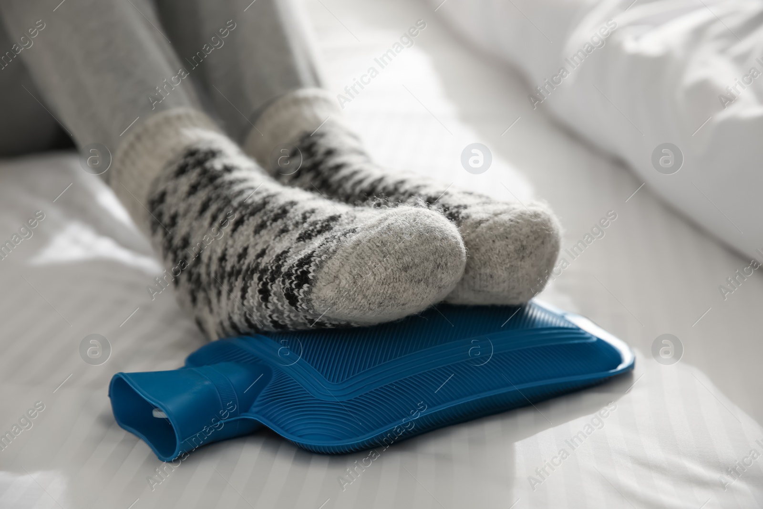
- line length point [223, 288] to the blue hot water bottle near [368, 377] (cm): 12.0
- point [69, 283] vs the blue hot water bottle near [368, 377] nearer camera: blue hot water bottle near [368, 377]
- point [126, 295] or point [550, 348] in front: point [550, 348]
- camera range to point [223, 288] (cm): 53.4
